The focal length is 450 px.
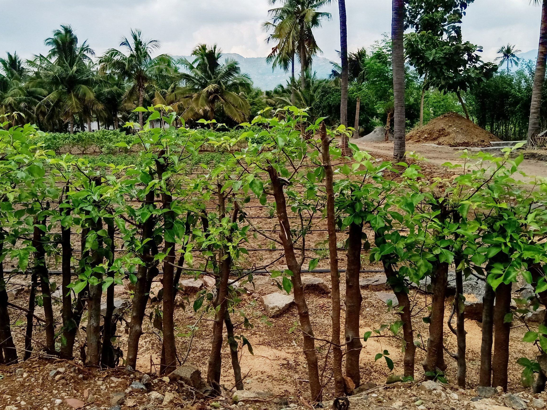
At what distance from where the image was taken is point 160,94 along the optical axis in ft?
96.0

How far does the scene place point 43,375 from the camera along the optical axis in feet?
6.15

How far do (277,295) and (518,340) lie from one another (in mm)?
2043

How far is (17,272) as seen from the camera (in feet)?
6.96

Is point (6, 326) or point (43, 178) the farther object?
point (6, 326)

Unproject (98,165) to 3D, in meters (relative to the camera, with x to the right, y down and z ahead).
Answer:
(-0.68, -0.15, 1.73)

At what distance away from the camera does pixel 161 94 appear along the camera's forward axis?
3011 cm

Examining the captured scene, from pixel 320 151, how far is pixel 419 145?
16.3m

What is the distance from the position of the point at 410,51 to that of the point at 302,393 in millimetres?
16635

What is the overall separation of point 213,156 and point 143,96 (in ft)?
56.1

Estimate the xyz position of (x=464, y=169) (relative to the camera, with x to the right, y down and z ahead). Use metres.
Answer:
(0.77, -0.14, 1.83)

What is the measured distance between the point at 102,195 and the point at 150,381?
79cm

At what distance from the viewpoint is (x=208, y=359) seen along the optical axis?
3119 mm

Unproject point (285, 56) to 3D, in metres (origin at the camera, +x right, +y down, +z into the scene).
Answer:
(0.75, -9.22, 27.89)

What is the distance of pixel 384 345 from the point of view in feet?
11.7

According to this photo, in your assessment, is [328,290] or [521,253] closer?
[521,253]

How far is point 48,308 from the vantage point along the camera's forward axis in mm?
2239

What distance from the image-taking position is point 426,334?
12.2ft

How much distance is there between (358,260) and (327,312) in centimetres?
223

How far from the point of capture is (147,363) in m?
3.21

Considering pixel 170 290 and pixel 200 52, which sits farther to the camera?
pixel 200 52

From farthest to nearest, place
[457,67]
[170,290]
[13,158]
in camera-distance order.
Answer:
[457,67] > [170,290] > [13,158]

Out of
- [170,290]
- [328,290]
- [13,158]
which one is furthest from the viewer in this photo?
[328,290]
